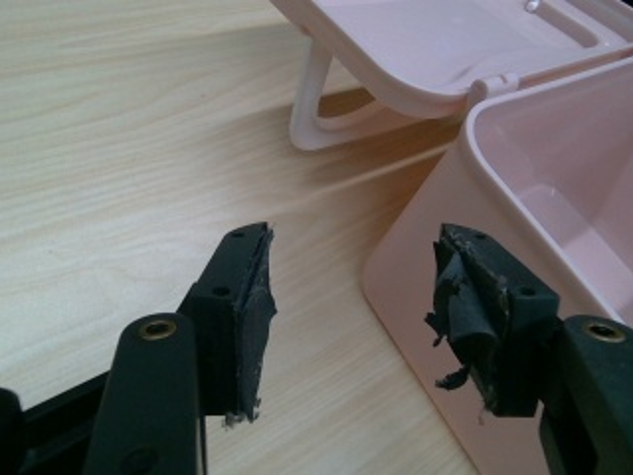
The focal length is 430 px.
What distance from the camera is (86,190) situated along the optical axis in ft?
0.791

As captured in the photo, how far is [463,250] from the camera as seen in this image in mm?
92

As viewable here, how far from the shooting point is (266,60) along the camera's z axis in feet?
1.102

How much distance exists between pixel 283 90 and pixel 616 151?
0.240 m

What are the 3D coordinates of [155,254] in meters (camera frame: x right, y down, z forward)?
(-0.087, 0.009, 0.233)

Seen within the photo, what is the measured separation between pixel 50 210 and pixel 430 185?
19.7 centimetres

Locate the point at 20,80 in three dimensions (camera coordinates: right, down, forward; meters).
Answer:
(-0.185, -0.098, 0.267)

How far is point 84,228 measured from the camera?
0.230 metres

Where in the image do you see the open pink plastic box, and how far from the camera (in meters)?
[592, 169], 0.311 meters

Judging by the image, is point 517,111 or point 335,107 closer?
point 517,111

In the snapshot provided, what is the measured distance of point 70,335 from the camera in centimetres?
20.2

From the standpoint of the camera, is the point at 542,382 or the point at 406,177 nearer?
the point at 542,382

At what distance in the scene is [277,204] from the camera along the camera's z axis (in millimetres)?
270

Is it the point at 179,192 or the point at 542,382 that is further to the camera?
the point at 179,192

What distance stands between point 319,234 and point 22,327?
0.160m

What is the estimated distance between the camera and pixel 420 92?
16.9 centimetres

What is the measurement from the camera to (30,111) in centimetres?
25.7

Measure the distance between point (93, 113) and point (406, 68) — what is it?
192 millimetres
